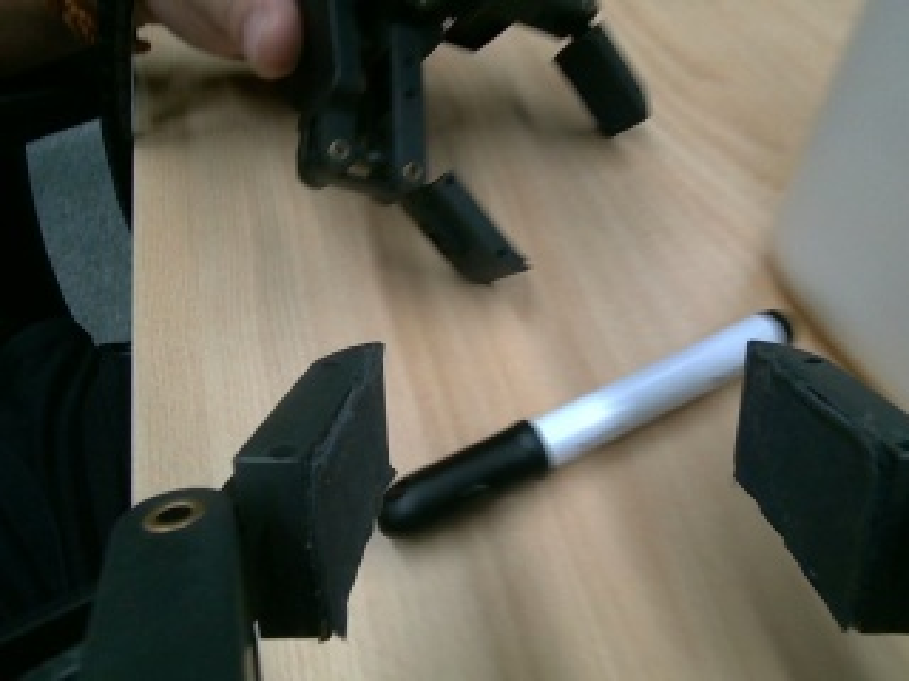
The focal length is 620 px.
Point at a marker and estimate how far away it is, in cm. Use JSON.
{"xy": [546, 441], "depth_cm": 16.4}
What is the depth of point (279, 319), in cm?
20.3
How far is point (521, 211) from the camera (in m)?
0.23
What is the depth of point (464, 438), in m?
0.18
